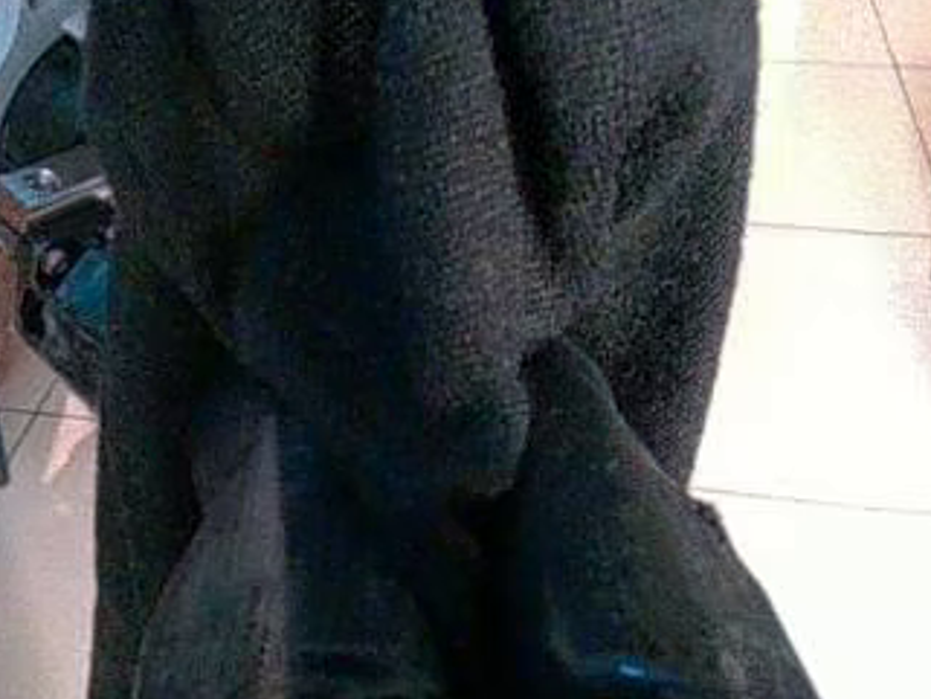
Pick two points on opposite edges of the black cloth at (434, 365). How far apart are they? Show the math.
Real span: about 5.1 cm
Edge pixels: (108, 362), (711, 369)
Span in pixels = sqrt((711 - 108)^2 + (369 - 362)^2) = 603 px
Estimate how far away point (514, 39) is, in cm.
6.3
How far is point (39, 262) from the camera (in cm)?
22.1
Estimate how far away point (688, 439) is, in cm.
10.0
